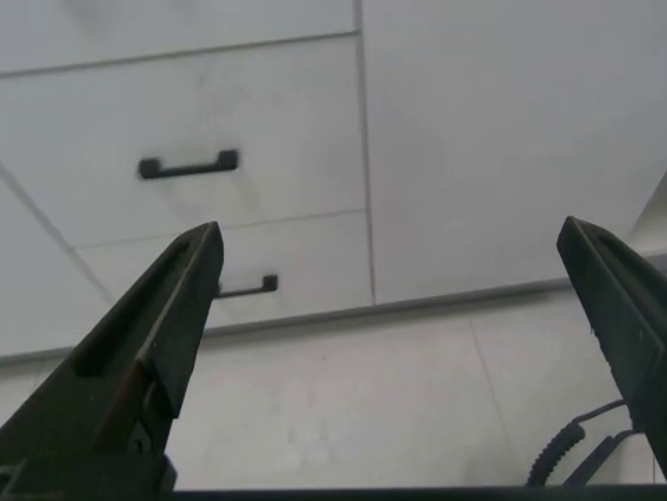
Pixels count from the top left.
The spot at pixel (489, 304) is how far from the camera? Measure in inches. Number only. 32.5
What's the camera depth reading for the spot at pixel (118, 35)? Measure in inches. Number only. 15.4
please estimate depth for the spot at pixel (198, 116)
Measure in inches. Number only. 17.8
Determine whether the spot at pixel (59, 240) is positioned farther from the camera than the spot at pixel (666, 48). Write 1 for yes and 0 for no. 1
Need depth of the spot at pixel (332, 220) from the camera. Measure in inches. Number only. 22.7
